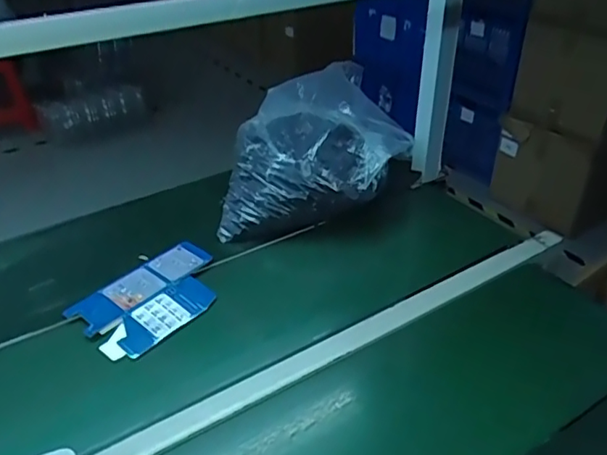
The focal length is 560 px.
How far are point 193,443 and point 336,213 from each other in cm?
51.7

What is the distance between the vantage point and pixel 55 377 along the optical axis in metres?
0.761

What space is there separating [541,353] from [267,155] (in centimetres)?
59.0

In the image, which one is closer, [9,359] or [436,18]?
[9,359]

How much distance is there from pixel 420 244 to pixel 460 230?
80mm

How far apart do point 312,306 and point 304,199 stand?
19.0 cm

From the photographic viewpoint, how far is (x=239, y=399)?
73.6 centimetres

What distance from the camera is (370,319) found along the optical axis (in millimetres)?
853

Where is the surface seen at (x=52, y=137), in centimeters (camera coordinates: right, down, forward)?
(-111.6, -40.1, 250.9)

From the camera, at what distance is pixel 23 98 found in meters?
2.422

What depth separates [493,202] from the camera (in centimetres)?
239.9

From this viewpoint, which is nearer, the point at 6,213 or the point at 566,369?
the point at 566,369

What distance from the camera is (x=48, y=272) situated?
0.927 meters

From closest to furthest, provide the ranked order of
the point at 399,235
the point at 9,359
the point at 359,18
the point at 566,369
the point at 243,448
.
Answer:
the point at 243,448 → the point at 9,359 → the point at 566,369 → the point at 399,235 → the point at 359,18

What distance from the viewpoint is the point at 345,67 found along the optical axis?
1.165 metres

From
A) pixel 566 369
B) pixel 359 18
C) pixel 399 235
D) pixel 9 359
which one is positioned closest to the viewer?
pixel 9 359

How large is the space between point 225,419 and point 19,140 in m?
2.182

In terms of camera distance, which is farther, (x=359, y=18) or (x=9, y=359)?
(x=359, y=18)

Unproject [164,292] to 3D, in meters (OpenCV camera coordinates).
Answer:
(-0.217, 0.101, 0.880)

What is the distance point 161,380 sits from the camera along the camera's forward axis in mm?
812

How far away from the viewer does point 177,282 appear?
90.4 cm

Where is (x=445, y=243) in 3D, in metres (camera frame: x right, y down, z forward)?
(0.277, 0.032, 1.100)

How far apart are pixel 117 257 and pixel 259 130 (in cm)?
33.8
